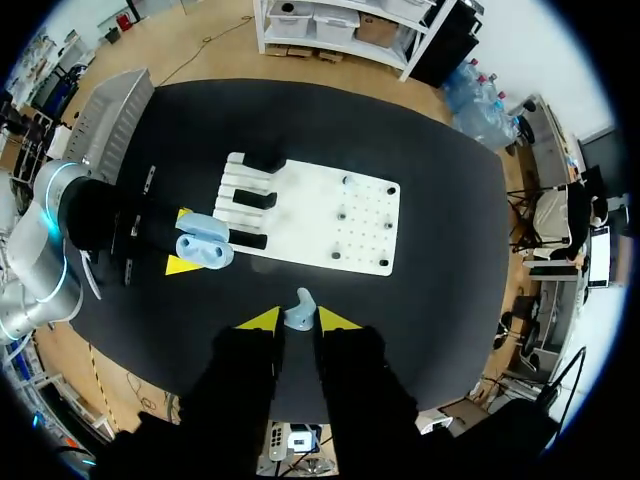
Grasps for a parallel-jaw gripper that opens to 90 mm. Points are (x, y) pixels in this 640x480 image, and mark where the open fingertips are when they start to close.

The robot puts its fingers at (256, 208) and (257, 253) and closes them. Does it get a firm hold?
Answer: No

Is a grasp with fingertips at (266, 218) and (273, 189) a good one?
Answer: Yes

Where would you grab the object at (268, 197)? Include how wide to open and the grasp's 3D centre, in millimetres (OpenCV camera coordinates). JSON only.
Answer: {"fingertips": [[253, 215], [259, 188]], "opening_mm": 42, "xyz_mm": [-76, -48, 307]}

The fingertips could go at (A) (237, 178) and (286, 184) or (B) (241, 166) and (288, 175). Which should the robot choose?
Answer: B

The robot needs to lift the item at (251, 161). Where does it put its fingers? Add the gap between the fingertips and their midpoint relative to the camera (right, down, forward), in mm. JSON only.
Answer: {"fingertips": [[263, 185], [266, 150]], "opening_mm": 61, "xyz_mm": [-66, -104, 317]}

